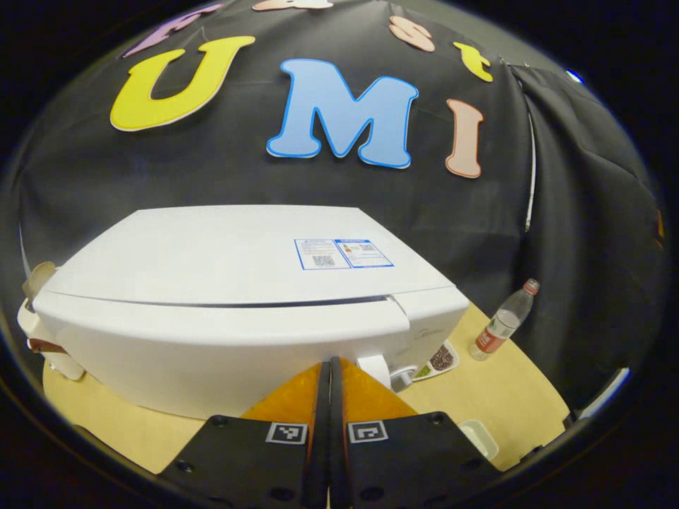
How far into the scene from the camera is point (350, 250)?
0.773ft

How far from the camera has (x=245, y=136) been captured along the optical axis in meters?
0.39

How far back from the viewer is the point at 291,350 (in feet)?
0.41

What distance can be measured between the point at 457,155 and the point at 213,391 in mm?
789

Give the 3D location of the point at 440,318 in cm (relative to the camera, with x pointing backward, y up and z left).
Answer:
(-16.8, -6.0, -8.5)

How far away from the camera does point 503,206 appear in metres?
0.68

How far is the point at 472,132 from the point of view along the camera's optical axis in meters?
0.54

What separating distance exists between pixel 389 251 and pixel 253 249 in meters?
0.14

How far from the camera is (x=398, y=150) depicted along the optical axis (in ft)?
1.66

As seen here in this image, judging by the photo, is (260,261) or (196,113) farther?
(196,113)

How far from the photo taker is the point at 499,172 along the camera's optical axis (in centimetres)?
62.4

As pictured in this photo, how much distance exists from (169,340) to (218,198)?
415 mm

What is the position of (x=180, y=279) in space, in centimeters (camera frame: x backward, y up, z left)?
(-14.5, -2.2, 12.5)

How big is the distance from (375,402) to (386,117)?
1.960 ft

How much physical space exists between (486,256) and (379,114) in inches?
26.31

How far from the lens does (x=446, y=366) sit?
1.248ft

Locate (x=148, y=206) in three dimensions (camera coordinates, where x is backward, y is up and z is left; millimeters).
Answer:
(-354, 123, 414)

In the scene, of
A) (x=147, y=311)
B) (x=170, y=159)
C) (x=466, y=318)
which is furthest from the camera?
(x=466, y=318)

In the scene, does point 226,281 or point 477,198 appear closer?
point 226,281

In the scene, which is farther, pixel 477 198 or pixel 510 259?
pixel 510 259

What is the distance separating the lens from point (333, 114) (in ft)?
1.37

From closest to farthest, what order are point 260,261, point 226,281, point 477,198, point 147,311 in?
1. point 147,311
2. point 226,281
3. point 260,261
4. point 477,198

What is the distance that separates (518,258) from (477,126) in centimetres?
62.7
